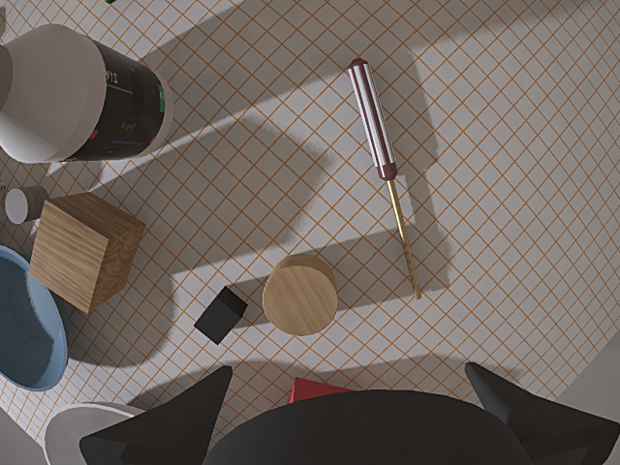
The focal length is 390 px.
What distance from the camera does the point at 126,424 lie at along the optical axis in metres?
0.080

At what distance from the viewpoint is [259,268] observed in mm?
245

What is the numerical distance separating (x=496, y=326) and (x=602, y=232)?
0.366ft

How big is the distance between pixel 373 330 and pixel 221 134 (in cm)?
16.1

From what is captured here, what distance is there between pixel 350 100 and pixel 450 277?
0.431 ft

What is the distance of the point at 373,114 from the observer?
0.214 meters

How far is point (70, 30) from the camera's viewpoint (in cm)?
12.6

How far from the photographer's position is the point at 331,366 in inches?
10.10

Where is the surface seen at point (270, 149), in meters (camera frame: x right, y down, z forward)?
(-0.024, -0.050, 0.231)

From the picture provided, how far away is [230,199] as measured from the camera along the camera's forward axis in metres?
0.238

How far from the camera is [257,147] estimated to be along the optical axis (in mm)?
231

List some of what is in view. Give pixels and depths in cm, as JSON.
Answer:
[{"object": "cylinder", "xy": [300, 295], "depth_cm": 21.8}, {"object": "bowl", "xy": [15, 319], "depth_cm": 25.6}, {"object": "screwdriver", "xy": [381, 150], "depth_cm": 21.7}, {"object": "bottle", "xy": [58, 97], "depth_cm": 12.2}, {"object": "block", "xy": [84, 249], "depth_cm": 19.4}]

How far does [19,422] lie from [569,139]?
54.6 centimetres

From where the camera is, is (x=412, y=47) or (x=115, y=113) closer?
(x=115, y=113)

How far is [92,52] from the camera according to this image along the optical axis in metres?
0.134

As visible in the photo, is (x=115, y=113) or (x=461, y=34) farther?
(x=461, y=34)

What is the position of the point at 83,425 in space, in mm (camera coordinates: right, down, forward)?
(-192, 159, 258)
